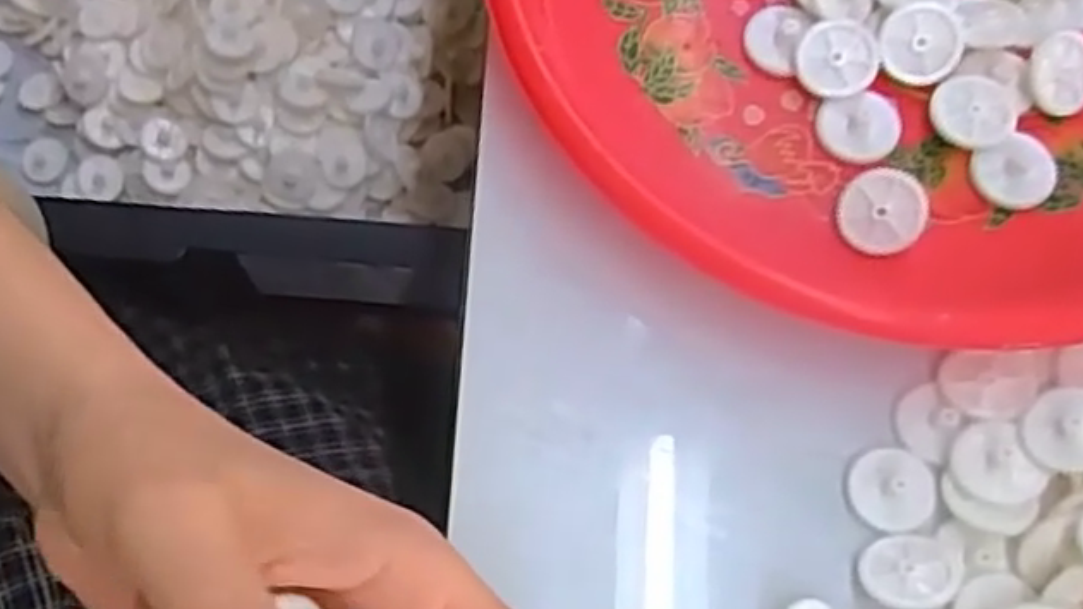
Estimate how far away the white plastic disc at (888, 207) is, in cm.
28.4
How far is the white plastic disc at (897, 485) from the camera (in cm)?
26.8
